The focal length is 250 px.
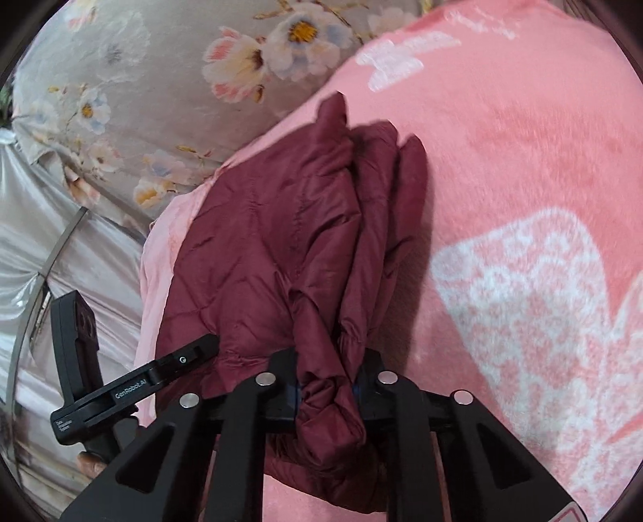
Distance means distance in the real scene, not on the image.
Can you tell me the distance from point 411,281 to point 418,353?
47mm

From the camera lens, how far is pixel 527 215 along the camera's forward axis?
4.43 inches

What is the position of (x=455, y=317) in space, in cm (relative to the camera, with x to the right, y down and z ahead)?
(7.5, 2.7, 12.6)

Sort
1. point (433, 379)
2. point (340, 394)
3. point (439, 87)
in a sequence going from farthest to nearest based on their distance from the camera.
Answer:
point (439, 87) > point (433, 379) > point (340, 394)

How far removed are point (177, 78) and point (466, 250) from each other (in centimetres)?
69.8

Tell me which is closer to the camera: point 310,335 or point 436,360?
point 310,335

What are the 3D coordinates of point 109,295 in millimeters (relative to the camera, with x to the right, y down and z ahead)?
(-755, 92, 639)

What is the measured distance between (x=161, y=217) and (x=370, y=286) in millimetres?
932

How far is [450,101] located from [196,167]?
77.7cm

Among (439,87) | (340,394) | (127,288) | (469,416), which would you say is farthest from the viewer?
(127,288)

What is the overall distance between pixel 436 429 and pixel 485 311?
0.254 feet

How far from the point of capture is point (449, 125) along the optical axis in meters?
0.190

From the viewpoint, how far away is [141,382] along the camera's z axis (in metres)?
0.118

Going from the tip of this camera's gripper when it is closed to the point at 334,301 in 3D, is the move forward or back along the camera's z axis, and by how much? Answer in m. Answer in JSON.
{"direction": "back", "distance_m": 0.022}

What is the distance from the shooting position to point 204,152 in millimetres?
664

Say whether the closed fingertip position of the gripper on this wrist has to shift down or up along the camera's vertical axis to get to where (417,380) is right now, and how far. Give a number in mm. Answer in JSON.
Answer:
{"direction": "down", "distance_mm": 26}

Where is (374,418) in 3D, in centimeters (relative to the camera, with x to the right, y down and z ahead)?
(1.6, 4.7, 6.7)

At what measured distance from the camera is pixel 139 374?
0.119 metres

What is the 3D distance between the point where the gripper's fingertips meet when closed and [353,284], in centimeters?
3.8

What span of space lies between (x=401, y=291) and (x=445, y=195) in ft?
0.262

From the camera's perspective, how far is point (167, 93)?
431 millimetres

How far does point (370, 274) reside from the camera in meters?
0.112

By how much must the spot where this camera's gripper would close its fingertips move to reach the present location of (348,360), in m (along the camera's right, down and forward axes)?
(0.009, -0.002, -0.038)

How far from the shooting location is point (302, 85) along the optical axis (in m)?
0.523

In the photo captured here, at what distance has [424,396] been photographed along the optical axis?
7.3 centimetres

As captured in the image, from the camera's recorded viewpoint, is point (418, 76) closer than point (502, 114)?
No
